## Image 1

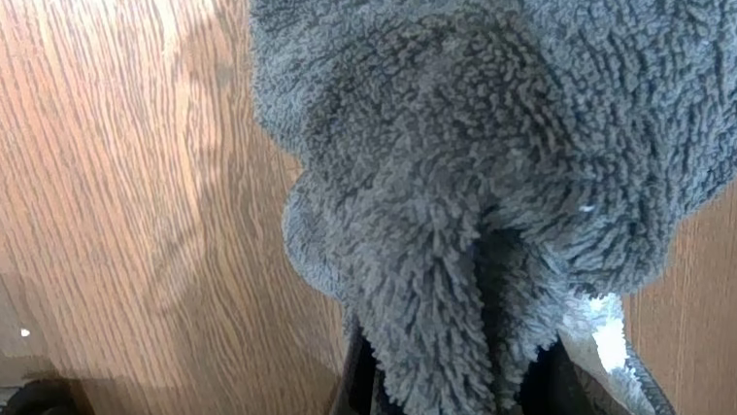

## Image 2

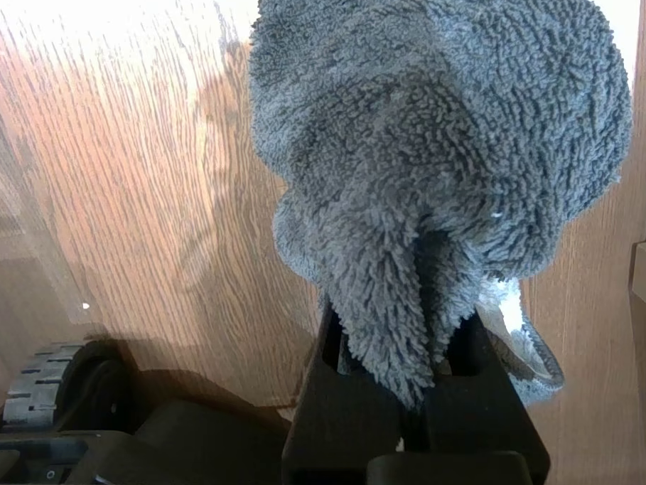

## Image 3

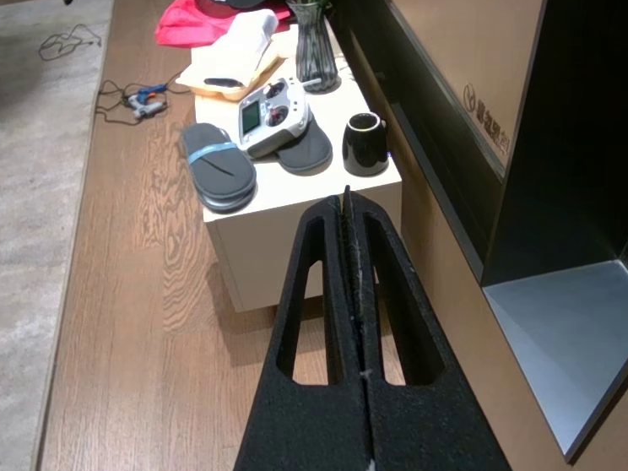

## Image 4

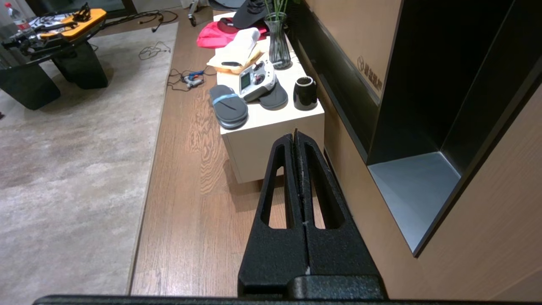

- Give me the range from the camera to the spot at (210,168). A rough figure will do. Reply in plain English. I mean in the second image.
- The spot at (210,168) sits 46 centimetres from the camera.
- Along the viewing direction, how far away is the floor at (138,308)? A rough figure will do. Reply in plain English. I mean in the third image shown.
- The z-distance from the camera to the floor at (138,308) is 137 centimetres.
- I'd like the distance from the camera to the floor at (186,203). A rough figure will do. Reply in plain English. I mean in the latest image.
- The floor at (186,203) has a depth from the camera of 126 centimetres.
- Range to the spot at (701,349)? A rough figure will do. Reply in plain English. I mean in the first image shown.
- Relative to the camera, the spot at (701,349) sits at a depth of 52 centimetres.
